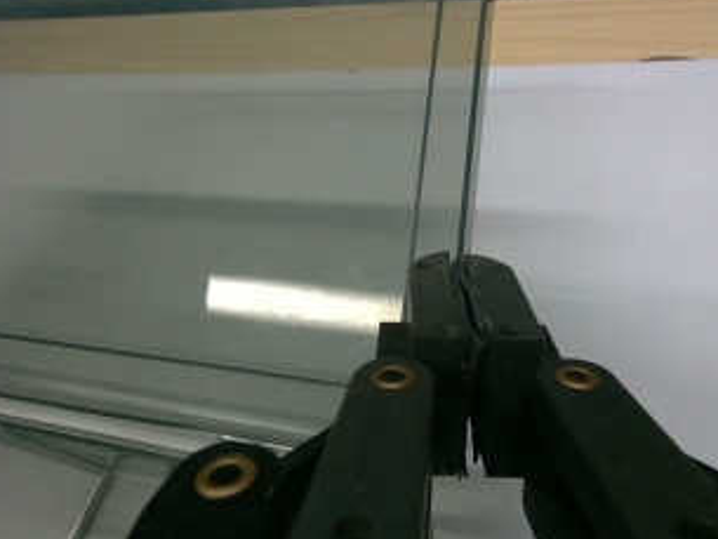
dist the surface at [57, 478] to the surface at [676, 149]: 0.216 m
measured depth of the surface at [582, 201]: 0.169 m
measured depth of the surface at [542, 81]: 0.208 m
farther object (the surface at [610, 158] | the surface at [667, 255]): the surface at [610, 158]
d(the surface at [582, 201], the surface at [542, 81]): 0.068 m
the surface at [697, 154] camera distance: 0.168 m
